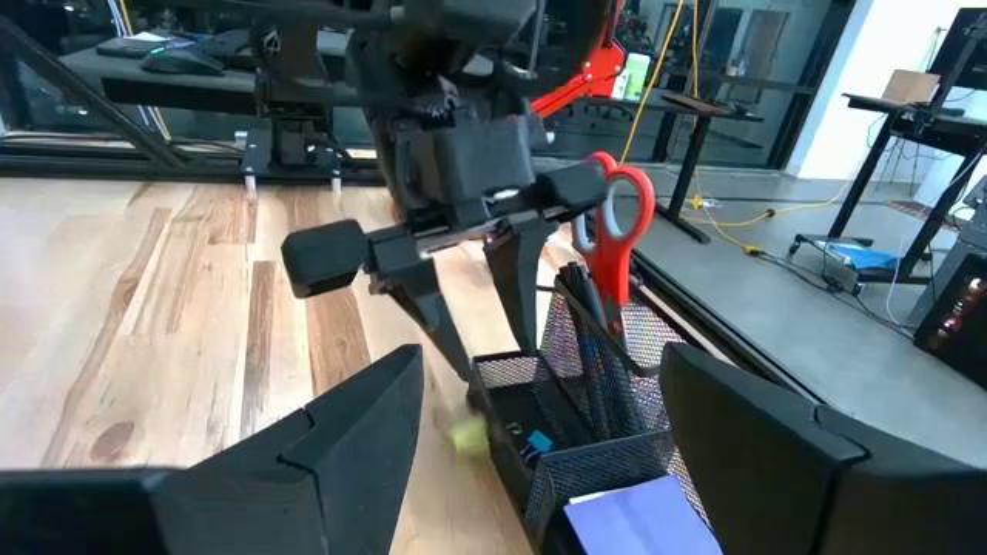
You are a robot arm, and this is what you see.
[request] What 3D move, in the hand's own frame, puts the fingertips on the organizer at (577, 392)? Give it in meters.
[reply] Shift 0.039 m right, 0.135 m down and 0.193 m forward.
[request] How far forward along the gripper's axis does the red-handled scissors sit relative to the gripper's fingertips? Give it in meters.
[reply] Around 0.216 m to go.
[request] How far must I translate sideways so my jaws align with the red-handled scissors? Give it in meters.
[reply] That's 0.055 m right.
